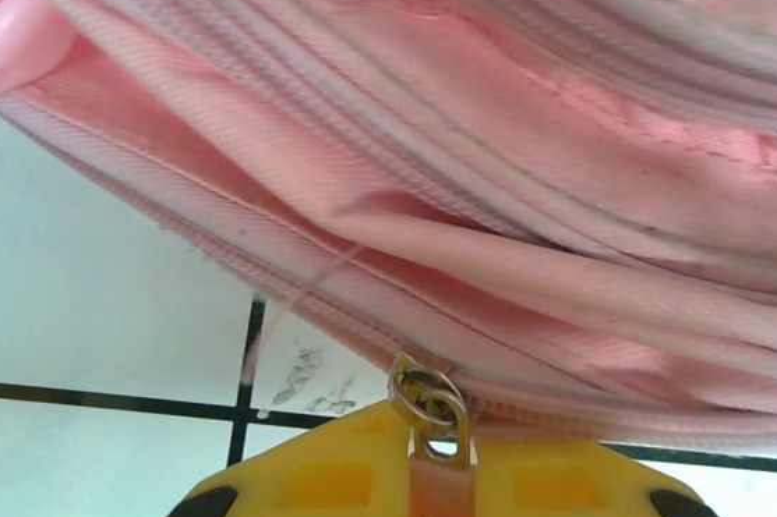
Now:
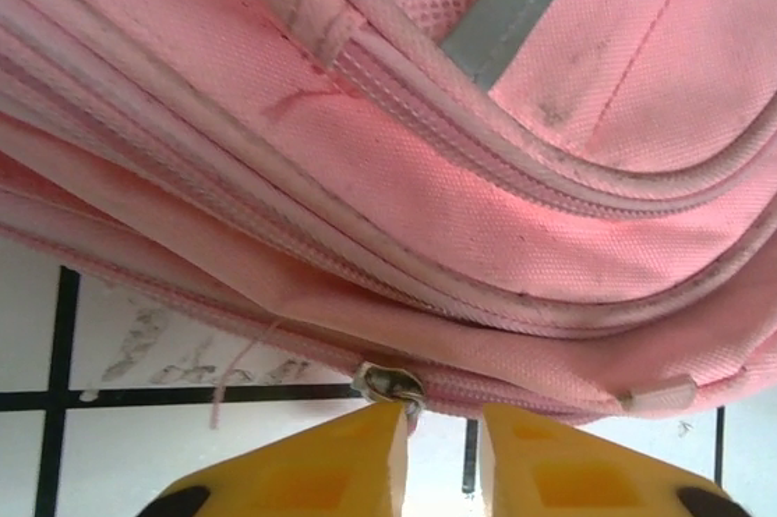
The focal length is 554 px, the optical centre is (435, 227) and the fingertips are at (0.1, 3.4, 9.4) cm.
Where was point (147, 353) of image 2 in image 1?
[305, 385]
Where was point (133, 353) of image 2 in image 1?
[295, 384]
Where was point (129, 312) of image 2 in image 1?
[294, 351]
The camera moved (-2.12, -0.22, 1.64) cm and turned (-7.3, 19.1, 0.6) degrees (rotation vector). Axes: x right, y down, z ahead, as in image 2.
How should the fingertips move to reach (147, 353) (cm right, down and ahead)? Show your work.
In image 1: (305, 385)
Lens distortion: small
With the camera's turn undone = (305, 385) rotated by (7.3, -19.1, -0.6) degrees = (94, 330)
Parallax in x = 94 - 147 = -53 px
Pixels from centre = 94 - 435 = -341 px
Depth = (focal length * move right - pixels from centre * move ahead) / parallax = (554 * (-2.12) - (-341) * 1.64) / (-53) = (-1174.48 - (-559.24)) / (-53) = -615.24 / (-53) = 11.6 cm
Right of the camera = (x - centre x) * depth / focal length = (147 - 435) * 11.6 / 554 = -6.0 cm
Down from the camera = (y - centre y) * depth / focal length = (353 - 227) * 11.6 / 554 = 2.6 cm
From the fingertips = (right, down, depth) - fingertips = (-6.0, 2.6, 11.6) - (0.1, 3.4, 9.4) = (-6.1, -0.8, 2.2) cm
Would the fingertips close on that exact spot? no
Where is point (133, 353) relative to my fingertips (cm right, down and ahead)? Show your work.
In image 1: (295, 384)
Lens distortion: small
With the camera's turn undone = (295, 384) rotated by (7.3, -19.1, -0.6) degrees = (81, 330)
Parallax in x = 81 - 133 = -52 px
Pixels from centre = 81 - 435 = -354 px
Depth = (focal length * move right - pixels from centre * move ahead) / parallax = (554 * (-2.12) - (-354) * 1.64) / (-52) = (-1174.48 - (-580.56)) / (-52) = -593.92 / (-52) = 11.4 cm
Right of the camera = (x - centre x) * depth / focal length = (133 - 435) * 11.4 / 554 = -6.2 cm
Down from the camera = (y - centre y) * depth / focal length = (353 - 227) * 11.4 / 554 = 2.6 cm
From the fingertips = (right, down, depth) - fingertips = (-6.2, 2.6, 11.4) - (0.1, 3.4, 9.4) = (-6.3, -0.8, 2.0) cm
Would the fingertips close on that exact spot? no
